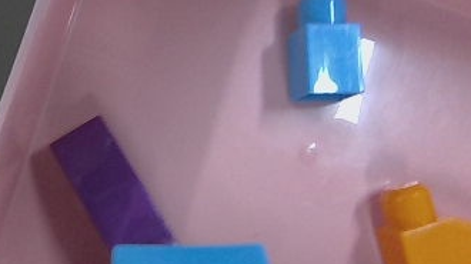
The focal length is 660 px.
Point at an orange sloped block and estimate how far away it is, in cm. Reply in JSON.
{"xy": [444, 256], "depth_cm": 34.9}
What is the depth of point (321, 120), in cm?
38.5
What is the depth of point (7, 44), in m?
0.37
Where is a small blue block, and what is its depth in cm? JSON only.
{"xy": [324, 49], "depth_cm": 36.5}
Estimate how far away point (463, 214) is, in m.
0.39
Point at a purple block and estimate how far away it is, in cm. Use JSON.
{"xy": [113, 199], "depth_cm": 34.8}
